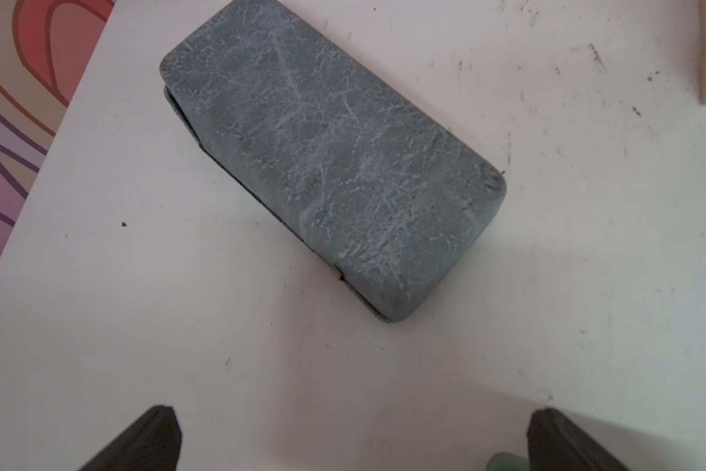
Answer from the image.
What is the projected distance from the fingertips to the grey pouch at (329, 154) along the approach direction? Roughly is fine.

Approximately 0.08 m.

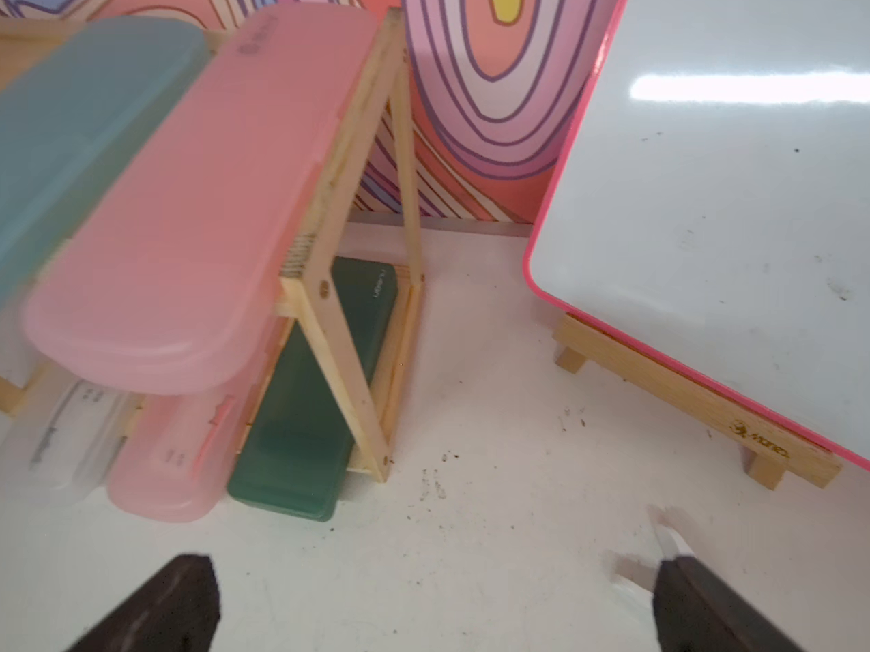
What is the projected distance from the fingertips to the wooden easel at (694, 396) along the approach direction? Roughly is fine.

Approximately 0.20 m.

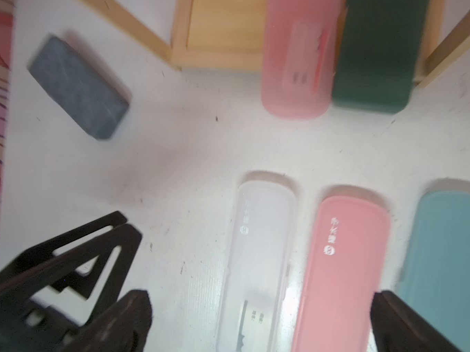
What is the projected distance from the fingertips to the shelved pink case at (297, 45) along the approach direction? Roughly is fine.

Approximately 0.21 m.

